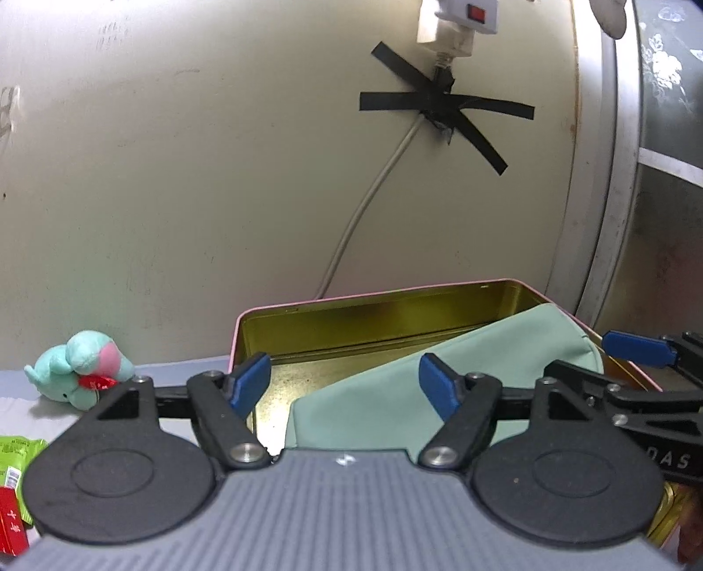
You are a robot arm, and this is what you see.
Q1. distance from camera to point (478, 215)?
A1. 36.3 cm.

Q2. I need to know which is nearer the camera, point (112, 279) or point (610, 272).
A2. Point (112, 279).

Q3. how much further is point (92, 280) than point (334, 2) from the cam
A3. 4.0 cm.

Q4. Quick one: depth of point (143, 357)?
A4. 30.5 cm.

Q5. How far does the camera sit from point (135, 433)?
A5. 6.0 cm.

